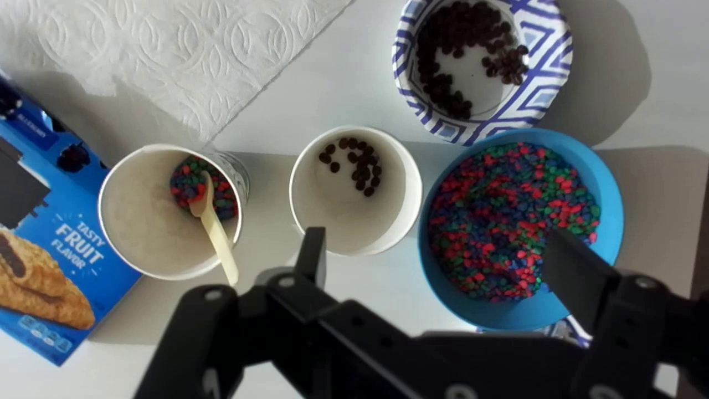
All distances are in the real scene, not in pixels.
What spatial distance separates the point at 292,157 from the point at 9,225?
0.227 metres

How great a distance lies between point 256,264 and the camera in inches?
15.42

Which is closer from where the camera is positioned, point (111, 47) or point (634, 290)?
point (634, 290)

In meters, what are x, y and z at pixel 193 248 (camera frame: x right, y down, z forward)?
(-0.124, 0.035, 0.307)

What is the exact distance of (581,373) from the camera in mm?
74

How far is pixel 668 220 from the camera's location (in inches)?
16.57

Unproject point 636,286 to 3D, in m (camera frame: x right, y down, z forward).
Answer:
(0.078, 0.024, 0.114)

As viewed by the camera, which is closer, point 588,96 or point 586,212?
point 586,212

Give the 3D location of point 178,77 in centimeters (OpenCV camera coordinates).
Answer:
(-15.3, -10.6, 34.7)

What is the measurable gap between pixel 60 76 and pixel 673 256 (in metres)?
0.611

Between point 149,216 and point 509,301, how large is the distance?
317 millimetres

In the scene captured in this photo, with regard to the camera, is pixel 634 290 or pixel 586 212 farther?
pixel 586 212

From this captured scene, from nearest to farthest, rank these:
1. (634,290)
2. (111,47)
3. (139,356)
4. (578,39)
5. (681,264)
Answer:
(634,290)
(111,47)
(578,39)
(139,356)
(681,264)

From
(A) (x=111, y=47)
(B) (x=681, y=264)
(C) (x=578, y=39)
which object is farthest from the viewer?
(B) (x=681, y=264)

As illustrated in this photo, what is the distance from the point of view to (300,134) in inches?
14.50

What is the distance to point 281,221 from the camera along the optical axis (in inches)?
15.11

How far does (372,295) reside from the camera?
1.340ft

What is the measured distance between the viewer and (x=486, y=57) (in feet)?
1.201

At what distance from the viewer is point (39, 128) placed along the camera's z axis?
1.020ft

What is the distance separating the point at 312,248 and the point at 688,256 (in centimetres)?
47.1

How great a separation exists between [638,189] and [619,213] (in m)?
0.097

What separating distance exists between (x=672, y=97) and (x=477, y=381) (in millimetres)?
443

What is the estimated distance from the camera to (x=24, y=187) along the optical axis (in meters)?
0.313
